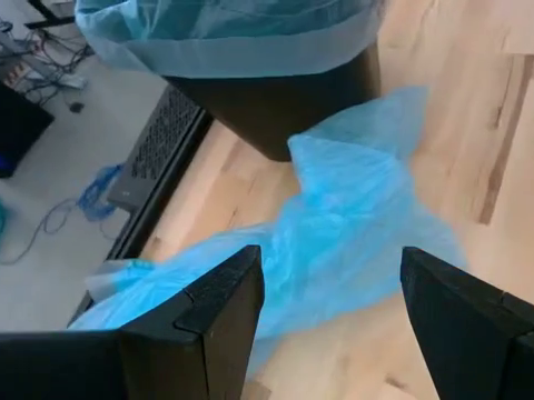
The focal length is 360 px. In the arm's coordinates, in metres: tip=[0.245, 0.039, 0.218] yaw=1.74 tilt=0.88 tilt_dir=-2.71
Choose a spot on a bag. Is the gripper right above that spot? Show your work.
Bag: at (171, 38)
Spot straight below the gripper: (398, 348)
Offset right in the picture: about -0.103 m
Offset up in the picture: about 0.167 m
Picture right, in the arm's axes = (cos(yaw), sin(yaw)) = (cos(1.74), sin(1.74)) = (-0.168, 0.986)
Picture up, in the arm's axes = (-sin(yaw), cos(yaw)) = (-0.986, -0.168)
Move = offset right * picture right + offset up * picture up = -0.103 * (-0.168, 0.986) + 0.167 * (-0.986, -0.168) = (-0.147, -0.130) m
Target = tip + move = (0.245, 0.039) + (-0.147, -0.130) = (0.098, -0.091) m
Distance to move = sqrt((-0.147)^2 + (-0.130)^2) = 0.196 m
Lined up (within 0.02 m)? 0.196 >= 0.02, so no
